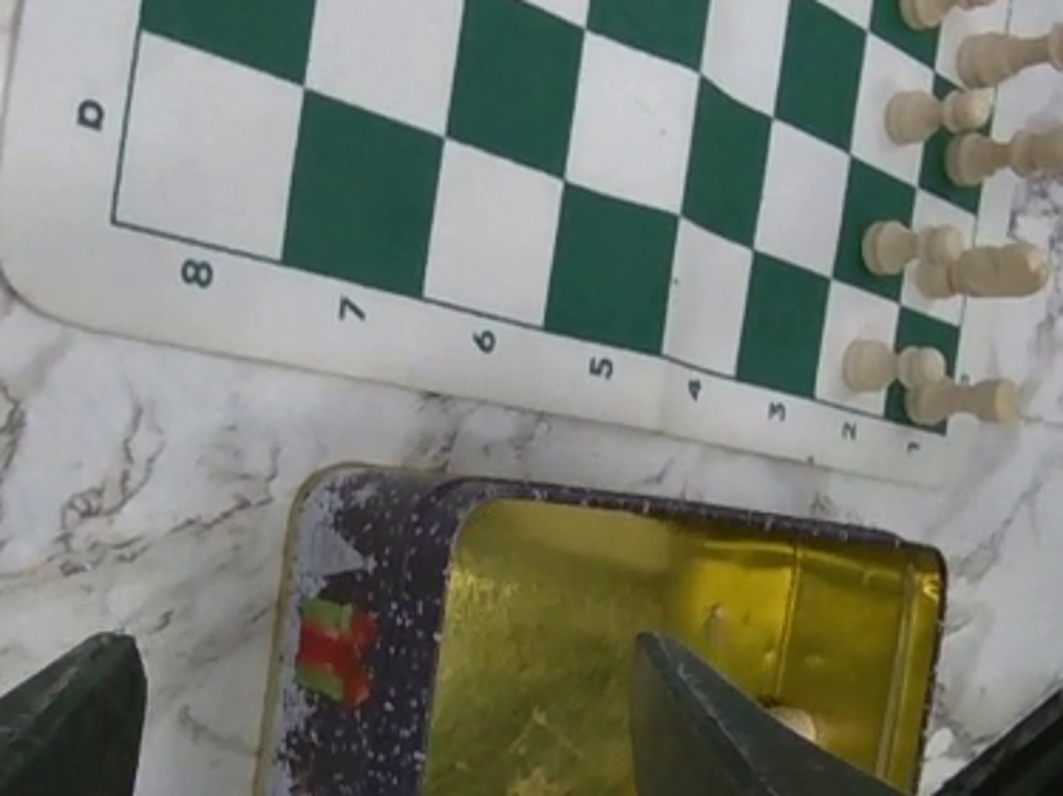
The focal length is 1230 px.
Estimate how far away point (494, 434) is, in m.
0.296
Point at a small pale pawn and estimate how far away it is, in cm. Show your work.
Position in the image: (919, 114)
Edges: (885, 118), (990, 113)
Size in pixels = √((990 - 885)² + (118 - 113)²) = 105 px
Physical size ≈ 3.0 cm
Depth = focal length · physical size / size in pixels = 1230 · 3.0 / 105 = 35.1 cm
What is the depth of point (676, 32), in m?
0.314
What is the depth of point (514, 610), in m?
0.299
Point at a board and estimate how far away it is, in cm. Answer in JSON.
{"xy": [460, 63], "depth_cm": 27.6}
